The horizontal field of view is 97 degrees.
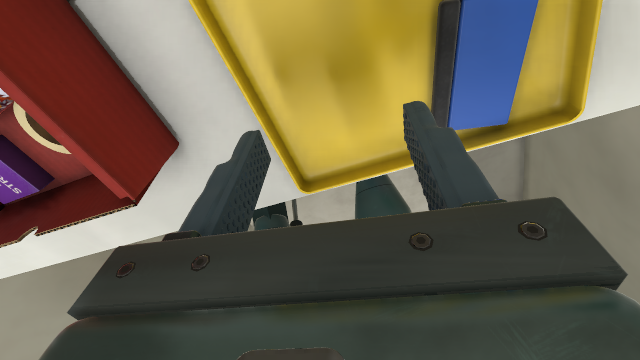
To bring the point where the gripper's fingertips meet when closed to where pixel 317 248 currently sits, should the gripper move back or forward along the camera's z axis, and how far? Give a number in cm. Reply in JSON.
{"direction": "back", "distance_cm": 8.8}

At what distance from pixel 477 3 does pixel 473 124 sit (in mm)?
82

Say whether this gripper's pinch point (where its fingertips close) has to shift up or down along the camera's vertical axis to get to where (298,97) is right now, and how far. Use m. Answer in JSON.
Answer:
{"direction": "up", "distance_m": 0.040}

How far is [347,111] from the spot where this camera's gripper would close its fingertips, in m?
0.08

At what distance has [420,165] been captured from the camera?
0.11 meters

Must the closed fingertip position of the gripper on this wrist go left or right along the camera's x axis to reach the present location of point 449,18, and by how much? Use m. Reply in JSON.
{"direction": "right", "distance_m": 0.073}

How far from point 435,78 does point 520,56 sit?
53 millimetres

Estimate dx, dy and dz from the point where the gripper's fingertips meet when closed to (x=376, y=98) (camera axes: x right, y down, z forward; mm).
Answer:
(37, -38, 67)

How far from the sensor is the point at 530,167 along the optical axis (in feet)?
3.73

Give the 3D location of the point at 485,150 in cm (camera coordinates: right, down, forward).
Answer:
(67.5, -12.0, 115.5)

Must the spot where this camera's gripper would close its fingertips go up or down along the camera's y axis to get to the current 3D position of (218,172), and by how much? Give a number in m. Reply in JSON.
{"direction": "down", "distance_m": 0.021}

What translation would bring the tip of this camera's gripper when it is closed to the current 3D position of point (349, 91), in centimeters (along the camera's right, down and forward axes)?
(1.6, -4.3, 6.5)

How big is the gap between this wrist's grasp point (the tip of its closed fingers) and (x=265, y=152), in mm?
37

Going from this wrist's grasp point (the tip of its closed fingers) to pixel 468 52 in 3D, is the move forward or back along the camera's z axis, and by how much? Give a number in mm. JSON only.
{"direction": "forward", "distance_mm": 35}

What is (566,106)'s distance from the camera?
0.21m

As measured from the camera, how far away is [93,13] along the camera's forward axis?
195 mm

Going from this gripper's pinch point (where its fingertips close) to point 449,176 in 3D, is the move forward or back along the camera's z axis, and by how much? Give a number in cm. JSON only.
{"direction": "back", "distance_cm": 6.1}

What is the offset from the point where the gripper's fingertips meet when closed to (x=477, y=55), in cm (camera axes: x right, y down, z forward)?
(9.7, -5.7, 3.6)

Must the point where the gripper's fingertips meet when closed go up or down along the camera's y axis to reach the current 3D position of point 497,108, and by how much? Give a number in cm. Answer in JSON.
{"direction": "up", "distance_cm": 2.8}

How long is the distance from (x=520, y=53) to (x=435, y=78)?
5.3 centimetres
